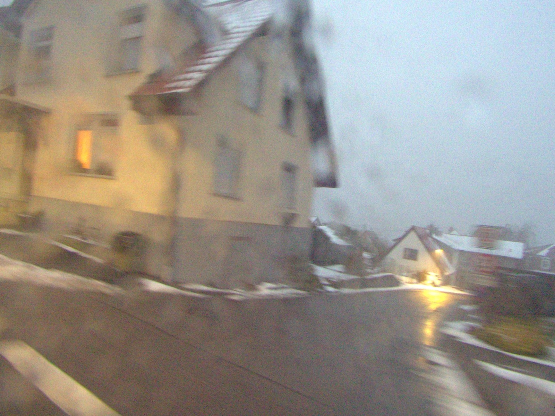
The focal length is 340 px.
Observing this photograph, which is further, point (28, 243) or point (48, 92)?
point (48, 92)

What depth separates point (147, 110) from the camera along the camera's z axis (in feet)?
27.3

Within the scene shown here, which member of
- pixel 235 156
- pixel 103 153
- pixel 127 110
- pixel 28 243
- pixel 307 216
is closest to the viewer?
pixel 28 243

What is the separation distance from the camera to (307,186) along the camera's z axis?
15.2 meters

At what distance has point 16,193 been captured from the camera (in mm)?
11614

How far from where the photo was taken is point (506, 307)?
1056cm

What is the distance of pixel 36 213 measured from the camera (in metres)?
9.86

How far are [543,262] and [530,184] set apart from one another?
6.97ft

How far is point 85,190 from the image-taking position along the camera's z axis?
32.0ft

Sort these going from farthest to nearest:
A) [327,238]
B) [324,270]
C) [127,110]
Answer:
1. [327,238]
2. [324,270]
3. [127,110]

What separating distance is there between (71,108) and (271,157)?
627 centimetres

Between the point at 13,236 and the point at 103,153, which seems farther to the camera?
the point at 103,153

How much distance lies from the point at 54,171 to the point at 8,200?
1.78 m

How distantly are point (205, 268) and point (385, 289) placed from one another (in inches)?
600

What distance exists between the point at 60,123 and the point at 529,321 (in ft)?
48.5

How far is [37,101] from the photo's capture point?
36.7 feet

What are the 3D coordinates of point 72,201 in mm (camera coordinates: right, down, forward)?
(-5810, -162, 9941)

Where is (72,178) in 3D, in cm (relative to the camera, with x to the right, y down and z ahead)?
(-588, -81, 1009)

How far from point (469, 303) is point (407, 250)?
33200mm

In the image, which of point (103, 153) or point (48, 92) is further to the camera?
point (48, 92)

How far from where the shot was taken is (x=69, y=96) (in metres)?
10.4

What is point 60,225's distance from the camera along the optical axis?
989 centimetres

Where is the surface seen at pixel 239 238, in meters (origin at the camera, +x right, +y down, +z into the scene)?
(-1.20, 0.95, 10.98)
